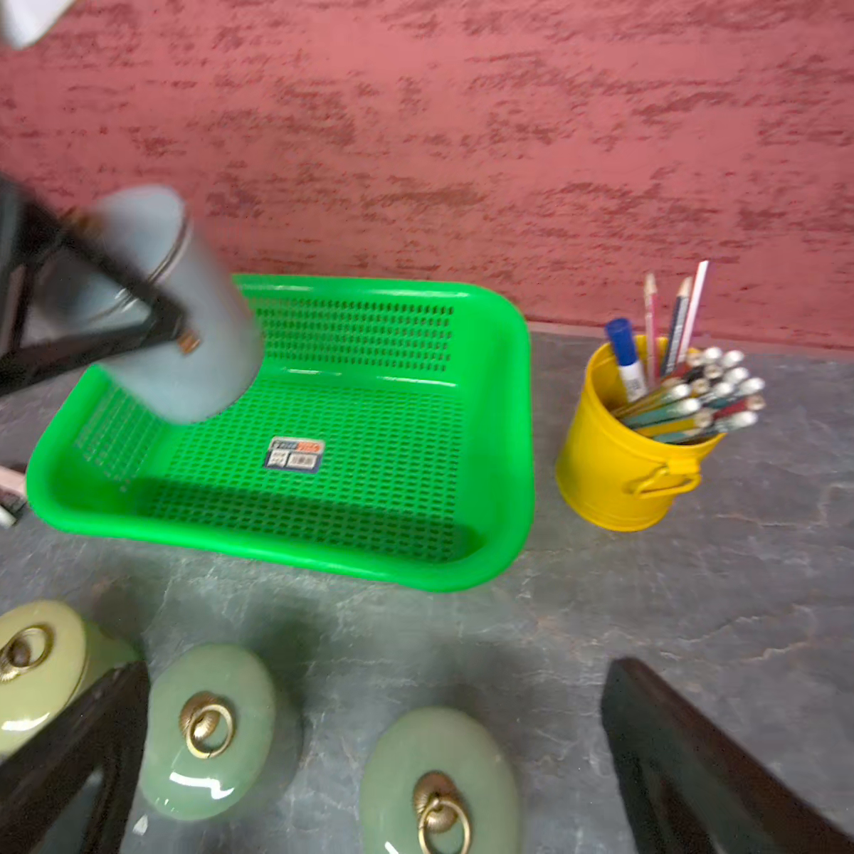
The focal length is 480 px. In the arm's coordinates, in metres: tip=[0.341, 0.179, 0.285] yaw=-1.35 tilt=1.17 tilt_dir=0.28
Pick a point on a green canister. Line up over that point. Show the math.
Green canister: pixel (440, 793)
Going straight down, the gripper lands at: (415, 789)
Offset right in the image ≈ 0.011 m
Offset up in the image ≈ -0.001 m
Image right, in the arm's axes = (cos(yaw), sin(yaw)) = (cos(-1.35), sin(-1.35)) = (0.219, -0.976)
Image up, in the arm's axes = (-sin(yaw), cos(yaw)) = (0.976, 0.219)
Move = offset right * image right + offset up * image up = 0.011 * (0.219, -0.976) + (-0.001) * (0.976, 0.219) = (0.001, -0.011) m
Goal = tip + move = (0.341, 0.179) + (0.001, -0.011) = (0.342, 0.168) m
Length of the move = sqrt(0.001^2 + (-0.011)^2) = 0.011 m
Lined up to begin with (within 0.02 m)? 0.011 < 0.02, so yes
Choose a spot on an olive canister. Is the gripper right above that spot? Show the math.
Olive canister: pixel (40, 653)
Going straight down, the gripper lands at: (415, 789)
Offset right in the image ≈ -0.218 m
Offset up in the image ≈ 0.059 m
Image right, in the arm's axes = (cos(yaw), sin(yaw)) = (cos(-1.35), sin(-1.35)) = (0.219, -0.976)
Image up, in the arm's axes = (-sin(yaw), cos(yaw)) = (0.976, 0.219)
Move = offset right * image right + offset up * image up = -0.218 * (0.219, -0.976) + 0.059 * (0.976, 0.219) = (0.010, 0.226) m
Goal = tip + move = (0.341, 0.179) + (0.010, 0.226) = (0.351, 0.405) m
Length of the move = sqrt(0.010^2 + 0.226^2) = 0.226 m
Lined up (within 0.02 m)? 0.226 >= 0.02, so no
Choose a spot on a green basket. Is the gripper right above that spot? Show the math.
Green basket: pixel (392, 375)
Going straight down, the gripper lands at: (415, 789)
Offset right in the image ≈ -0.011 m
Offset up in the image ≈ 0.335 m
Image right, in the arm's axes = (cos(yaw), sin(yaw)) = (cos(-1.35), sin(-1.35)) = (0.219, -0.976)
Image up, in the arm's axes = (-sin(yaw), cos(yaw)) = (0.976, 0.219)
Move = offset right * image right + offset up * image up = -0.011 * (0.219, -0.976) + 0.335 * (0.976, 0.219) = (0.325, 0.084) m
Goal = tip + move = (0.341, 0.179) + (0.325, 0.084) = (0.666, 0.263) m
Length of the move = sqrt(0.325^2 + 0.084^2) = 0.336 m
Lined up (within 0.02 m)? 0.336 >= 0.02, so no
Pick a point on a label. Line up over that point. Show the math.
Label: pixel (292, 455)
Going straight down, the gripper lands at: (415, 789)
Offset right in the image ≈ -0.110 m
Offset up in the image ≈ 0.251 m
Image right, in the arm's axes = (cos(yaw), sin(yaw)) = (cos(-1.35), sin(-1.35)) = (0.219, -0.976)
Image up, in the arm's axes = (-sin(yaw), cos(yaw)) = (0.976, 0.219)
Move = offset right * image right + offset up * image up = -0.110 * (0.219, -0.976) + 0.251 * (0.976, 0.219) = (0.221, 0.162) m
Goal = tip + move = (0.341, 0.179) + (0.221, 0.162) = (0.562, 0.341) m
Length of the move = sqrt(0.221^2 + 0.162^2) = 0.274 m
Lined up to begin with (within 0.02 m)? 0.274 >= 0.02, so no
